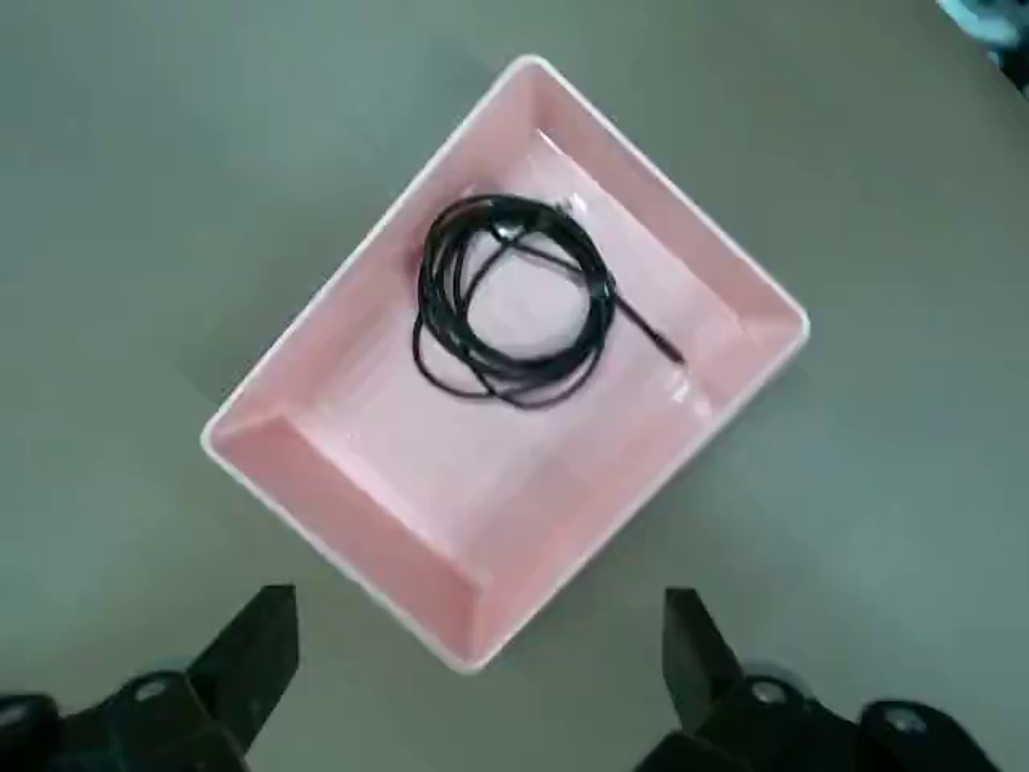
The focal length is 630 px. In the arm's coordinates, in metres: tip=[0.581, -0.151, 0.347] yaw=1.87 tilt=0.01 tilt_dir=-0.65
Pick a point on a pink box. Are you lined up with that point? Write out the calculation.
Pink box: pixel (462, 510)
Spot straight below the gripper: (517, 402)
Gap right in the image ≈ -0.045 m
Gap up in the image ≈ -0.090 m
Image right, in the arm's axes = (cos(yaw), sin(yaw)) = (cos(1.87), sin(1.87)) = (-0.295, 0.956)
Image up, in the arm's axes = (-sin(yaw), cos(yaw)) = (-0.956, -0.295)
Move = gap right × image right + gap up × image up = -0.045 × (-0.295, 0.956) + (-0.090) × (-0.956, -0.295) = (0.099, -0.016) m
Target = tip + move = (0.581, -0.151) + (0.099, -0.016) = (0.680, -0.167) m
Length of the move = √(0.099² + (-0.016)²) = 0.100 m
Lined up (within 0.02 m)? 0.100 ≥ 0.02, so no
